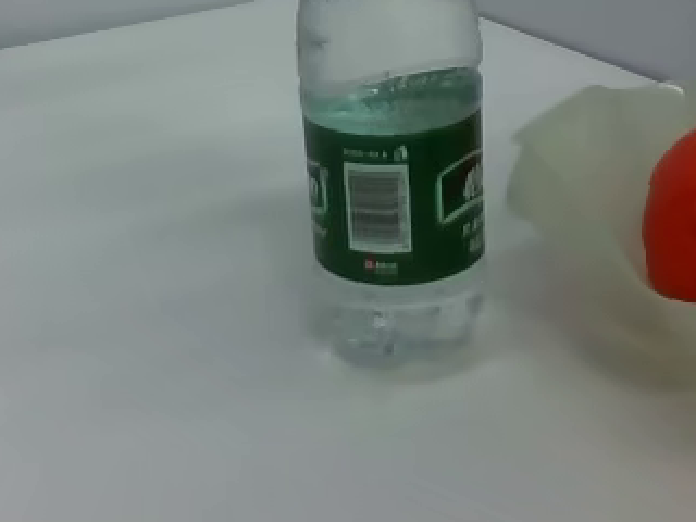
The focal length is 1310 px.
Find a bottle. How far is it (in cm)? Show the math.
Position in the image: (388, 9)
Edges: (301, 86), (481, 83)
Size in pixels = √((481 - 301)² + (86 - 83)²) = 180 px
Real size ≈ 6.0 cm
Depth = focal length · real size / size in pixels = 1310 · 6.0 / 180 = 43.7 cm
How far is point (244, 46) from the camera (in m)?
0.837
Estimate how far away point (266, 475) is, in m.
0.401
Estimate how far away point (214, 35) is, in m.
0.865
